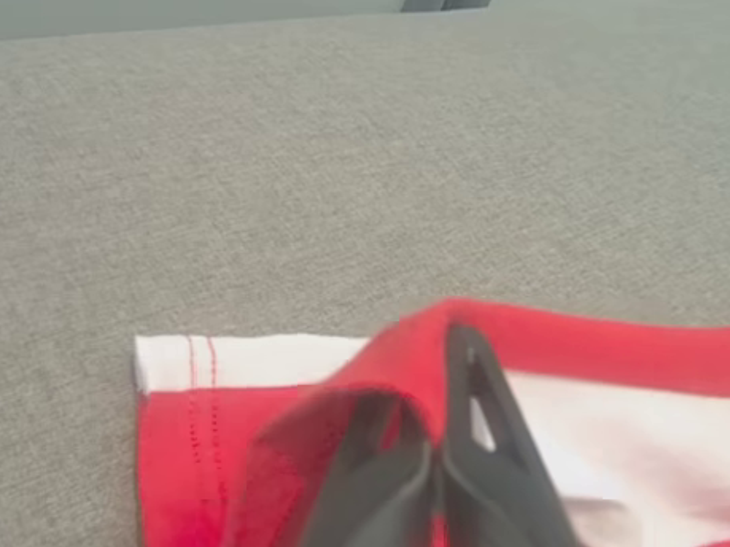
Q1. Tell me the distance from the viewpoint to the surface at (16, 209). [cm] A rough figure will do. Return JSON.
A1. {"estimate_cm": 23}

Q2. What is the depth value of the surface at (210, 121) in cm? A rough figure will do. Return JSON.
A2. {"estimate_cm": 28}

Q3. camera distance: the surface at (24, 428) less than the surface at (643, 42)? Return JSON.
A3. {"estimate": true}

Q4. How far away from the viewer does the surface at (557, 64) sit in cm? A rough figure will do. Return JSON.
A4. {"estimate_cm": 39}

Q5. Distance of the surface at (190, 363) from the lens in cm? A rough figure will do. Return JSON.
A5. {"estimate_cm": 21}

